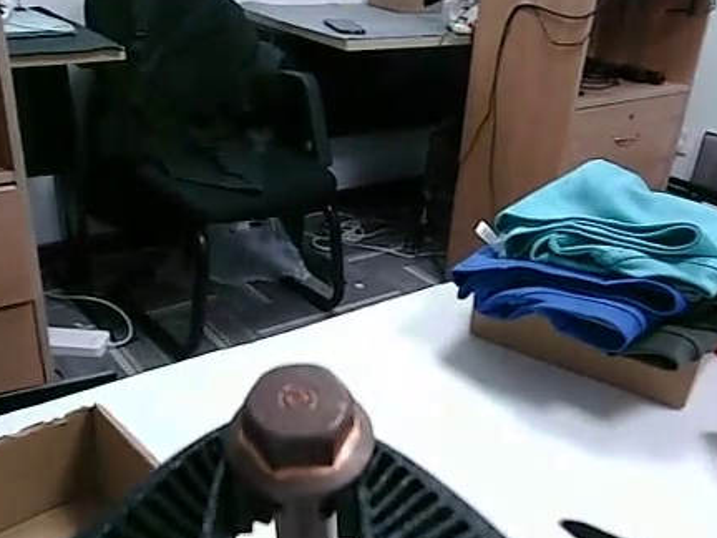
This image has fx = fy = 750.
### Give the depth of the copper bolt at 299,419 relative to the camera.
4.4 inches

### Depth estimate for point 422,349, please.
19.6 inches

### Distance from point 463,475 to the copper bolt at 299,419?
11.8 inches

### how far is it point 570,430 to point 619,322
2.7 inches

### Tell which is farther away: point 266,138 or point 570,430.
point 266,138

### How far into the scene is point 463,475, counting from the camera?
15.4 inches

### Please estimate how far point 422,349 lies from point 266,138.
48.9 inches

